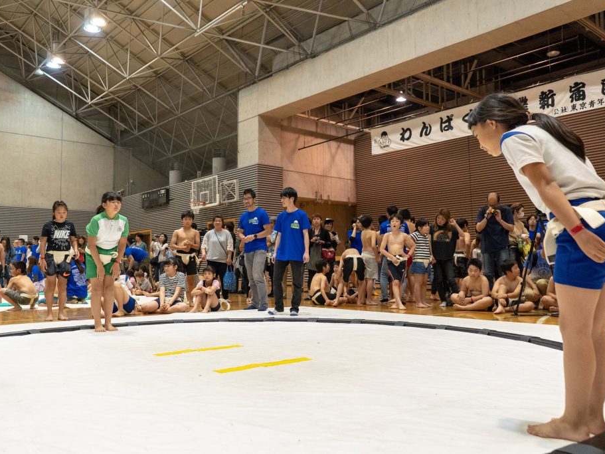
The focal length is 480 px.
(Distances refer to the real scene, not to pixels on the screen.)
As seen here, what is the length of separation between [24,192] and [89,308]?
1241 cm

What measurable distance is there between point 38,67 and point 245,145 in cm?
824

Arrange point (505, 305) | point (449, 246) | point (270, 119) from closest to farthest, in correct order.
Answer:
point (505, 305) < point (449, 246) < point (270, 119)

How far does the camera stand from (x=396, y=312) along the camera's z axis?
662 cm

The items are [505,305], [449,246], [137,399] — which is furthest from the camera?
[449,246]

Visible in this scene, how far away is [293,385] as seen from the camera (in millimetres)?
2441

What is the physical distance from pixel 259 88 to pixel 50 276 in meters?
9.49

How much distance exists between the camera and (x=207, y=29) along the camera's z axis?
12160 mm

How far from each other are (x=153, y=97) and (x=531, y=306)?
14.5 metres

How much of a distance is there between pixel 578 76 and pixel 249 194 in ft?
22.5

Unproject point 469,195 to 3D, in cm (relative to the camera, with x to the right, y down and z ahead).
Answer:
(475, -89, 1373)

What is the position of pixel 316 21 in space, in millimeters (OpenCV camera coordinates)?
(336, -5008, 11700)

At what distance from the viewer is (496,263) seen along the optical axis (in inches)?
287

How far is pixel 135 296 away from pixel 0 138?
11675 mm

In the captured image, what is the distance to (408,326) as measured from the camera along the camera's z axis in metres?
5.03

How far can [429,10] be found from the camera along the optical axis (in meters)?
9.91

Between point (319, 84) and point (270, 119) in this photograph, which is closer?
point (319, 84)

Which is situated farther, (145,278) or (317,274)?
(145,278)

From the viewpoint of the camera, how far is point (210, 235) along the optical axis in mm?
8398

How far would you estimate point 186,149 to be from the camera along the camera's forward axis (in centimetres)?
1827

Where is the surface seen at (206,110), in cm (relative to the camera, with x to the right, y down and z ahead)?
(-344, -420, 1712)

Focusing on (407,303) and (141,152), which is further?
(141,152)

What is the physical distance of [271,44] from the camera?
13.8 meters
